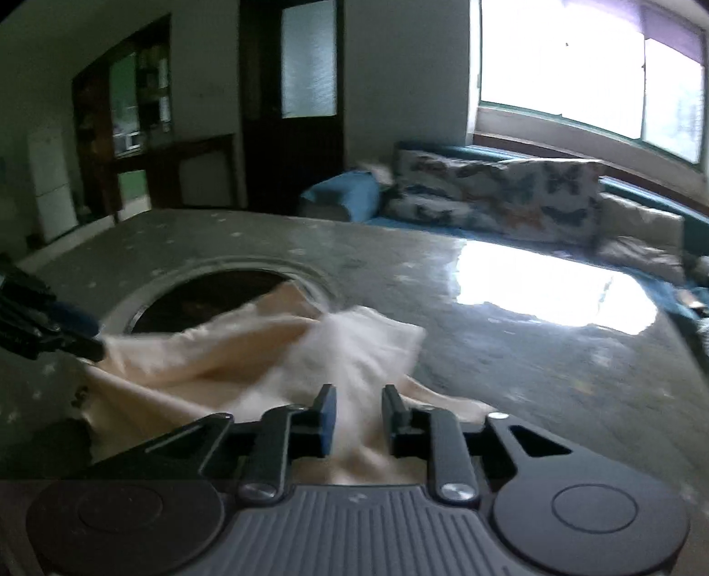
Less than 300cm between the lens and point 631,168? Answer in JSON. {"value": true}
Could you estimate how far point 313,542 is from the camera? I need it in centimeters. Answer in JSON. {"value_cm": 4.1}
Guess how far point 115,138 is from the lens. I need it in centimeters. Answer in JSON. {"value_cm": 343.5}
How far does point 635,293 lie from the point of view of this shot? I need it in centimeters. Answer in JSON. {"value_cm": 39.3}
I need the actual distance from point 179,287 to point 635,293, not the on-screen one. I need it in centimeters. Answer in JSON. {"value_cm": 67.1}
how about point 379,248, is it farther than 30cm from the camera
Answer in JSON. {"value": true}
